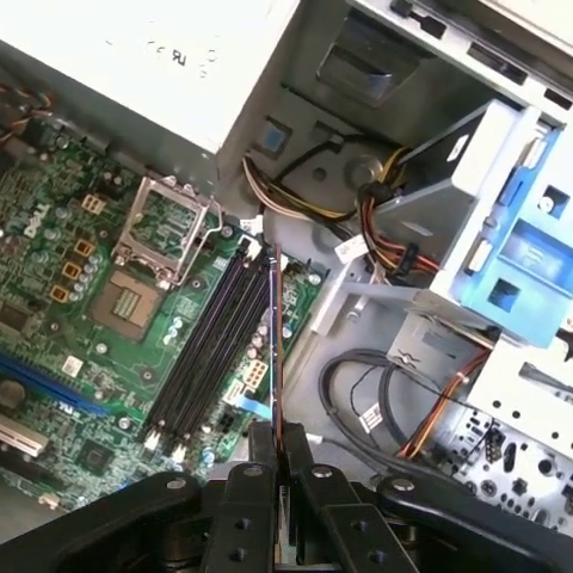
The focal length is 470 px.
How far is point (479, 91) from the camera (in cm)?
20.3
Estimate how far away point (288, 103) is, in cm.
34.6
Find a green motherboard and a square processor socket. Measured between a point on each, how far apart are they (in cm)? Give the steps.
Green motherboard: at (45, 299), depth ≈ 33.5 cm
Square processor socket: at (125, 307), depth ≈ 33.7 cm
Gap in the image plane ≈ 5.7 cm
Depth gap = 33.7 − 33.5 = 0.2 cm
Distance = √(gap in the image plane² + depth gap²) = √(5.7² + 0.2²) = 5.7 cm
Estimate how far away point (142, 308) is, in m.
0.336
